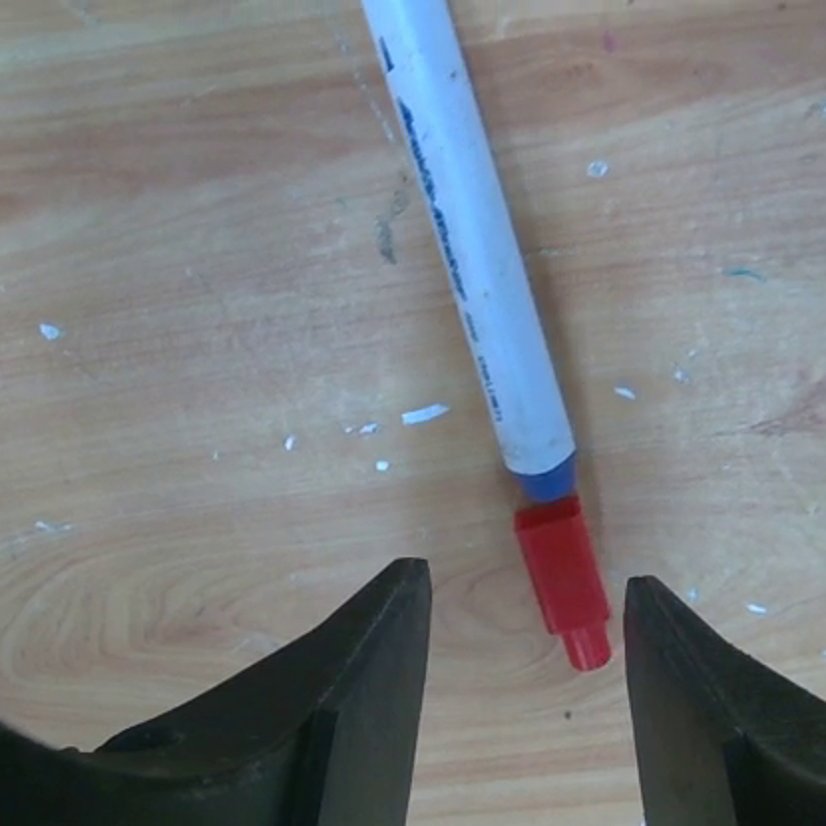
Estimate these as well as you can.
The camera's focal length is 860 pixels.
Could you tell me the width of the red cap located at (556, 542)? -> Somewhere near 1.3 cm.
